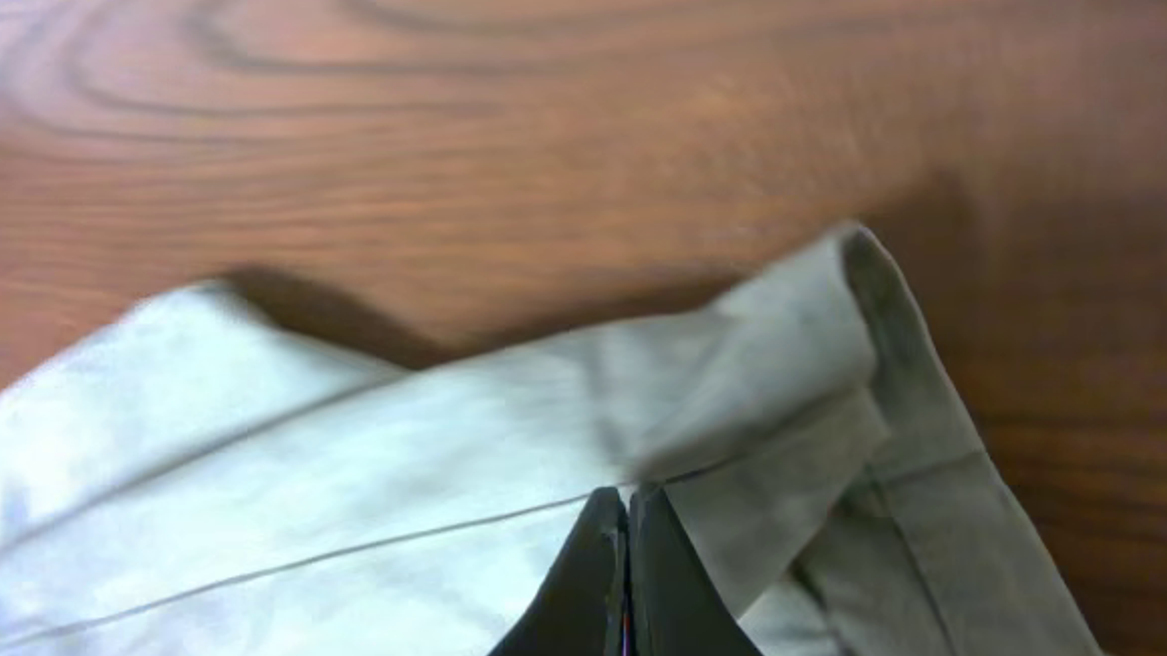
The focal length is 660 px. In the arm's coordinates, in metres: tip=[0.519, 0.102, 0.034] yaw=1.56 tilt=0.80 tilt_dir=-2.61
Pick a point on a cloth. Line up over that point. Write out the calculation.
Cloth: pixel (274, 500)
Spot straight below the gripper: (699, 519)
Offset right in the image ≈ -0.112 m
Offset up in the image ≈ -0.001 m
Image right, in the arm's axes = (cos(yaw), sin(yaw)) = (cos(1.56), sin(1.56)) = (0.011, 1.000)
Image up, in the arm's axes = (-sin(yaw), cos(yaw)) = (-1.000, 0.011)
Move = offset right × image right + offset up × image up = -0.112 × (0.011, 1.000) + (-0.001) × (-1.000, 0.011) = (0.000, -0.112) m
Goal = tip + move = (0.519, 0.102) + (0.000, -0.112) = (0.519, -0.010) m
Length of the move = √(0.000² + (-0.112)²) = 0.112 m
Already lined up (within 0.02 m)? 0.112 ≥ 0.02, so no
